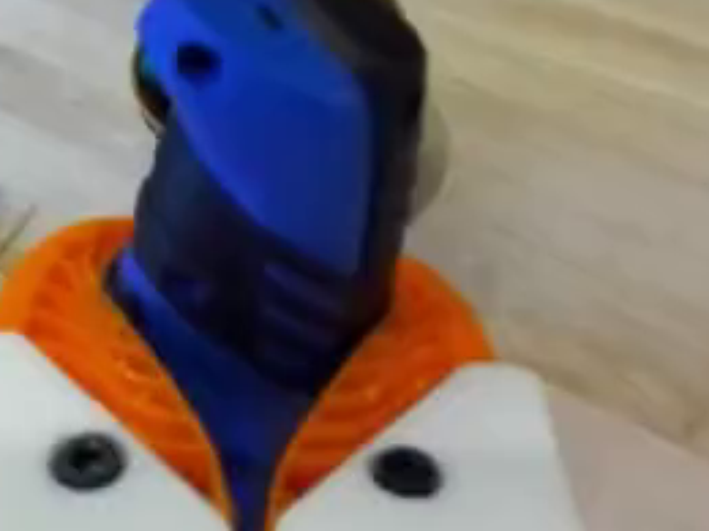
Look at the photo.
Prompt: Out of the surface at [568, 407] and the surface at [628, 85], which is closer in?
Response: the surface at [568, 407]

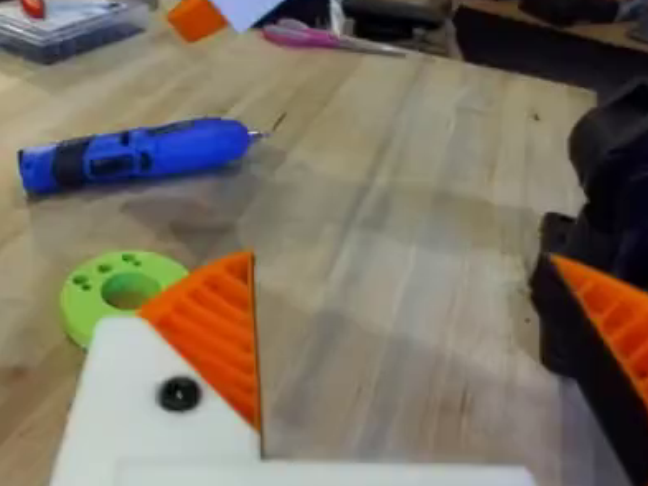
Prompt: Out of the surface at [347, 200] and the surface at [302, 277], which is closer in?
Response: the surface at [302, 277]

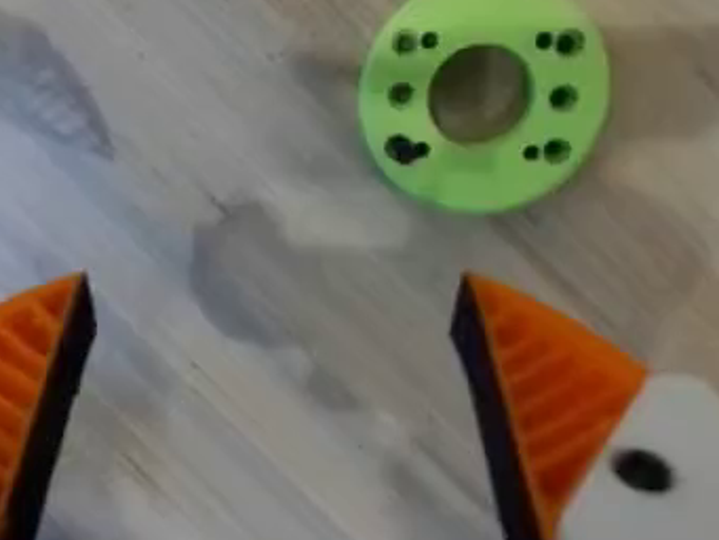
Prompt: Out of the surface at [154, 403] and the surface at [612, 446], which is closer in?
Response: the surface at [612, 446]

